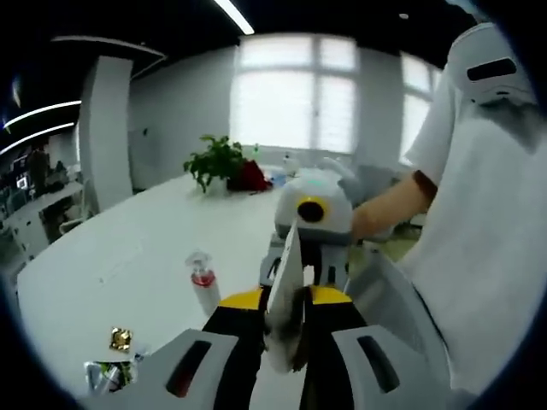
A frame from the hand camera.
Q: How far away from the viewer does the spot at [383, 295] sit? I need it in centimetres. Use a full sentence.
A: In this image, the depth of the spot at [383, 295] is roughly 23.0 centimetres.
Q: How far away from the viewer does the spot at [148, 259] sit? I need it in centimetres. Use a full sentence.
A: In this image, the depth of the spot at [148, 259] is roughly 46.5 centimetres.
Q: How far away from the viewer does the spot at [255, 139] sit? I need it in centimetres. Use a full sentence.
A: In this image, the depth of the spot at [255, 139] is roughly 242.1 centimetres.
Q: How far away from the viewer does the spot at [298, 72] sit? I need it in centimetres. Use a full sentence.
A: In this image, the depth of the spot at [298, 72] is roughly 198.9 centimetres.
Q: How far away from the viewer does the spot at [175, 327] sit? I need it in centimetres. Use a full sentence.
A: In this image, the depth of the spot at [175, 327] is roughly 28.0 centimetres.
